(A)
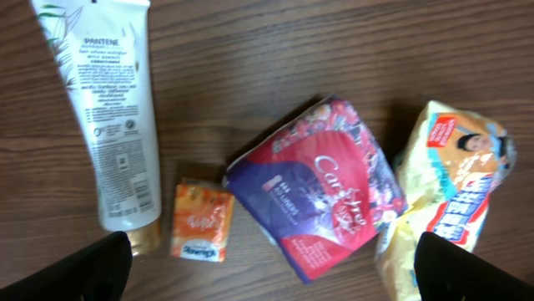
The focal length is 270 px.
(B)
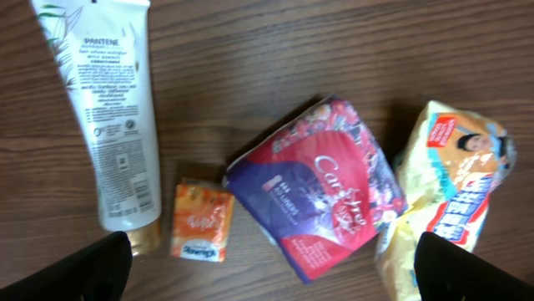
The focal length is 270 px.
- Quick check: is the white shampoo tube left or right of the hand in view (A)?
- Left.
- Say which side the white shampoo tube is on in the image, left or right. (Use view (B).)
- Left.
